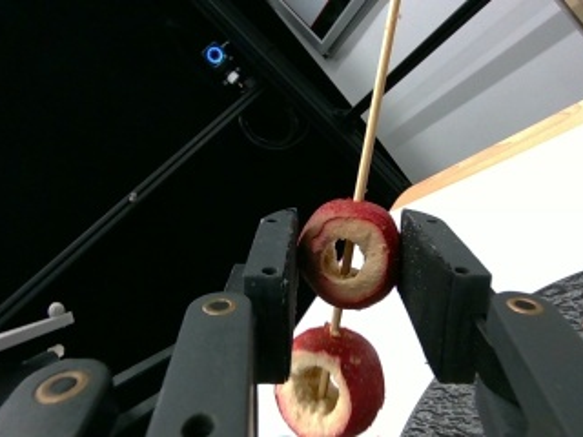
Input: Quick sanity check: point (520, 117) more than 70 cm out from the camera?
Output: Yes
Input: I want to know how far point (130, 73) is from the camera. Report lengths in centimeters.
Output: Roughly 132.3 cm
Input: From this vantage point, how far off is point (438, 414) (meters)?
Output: Roughly 0.198 m
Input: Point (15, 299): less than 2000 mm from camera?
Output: Yes
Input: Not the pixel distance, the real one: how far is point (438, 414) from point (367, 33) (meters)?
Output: Roughly 1.544 m
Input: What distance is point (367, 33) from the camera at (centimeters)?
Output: Roughly 149.5 cm
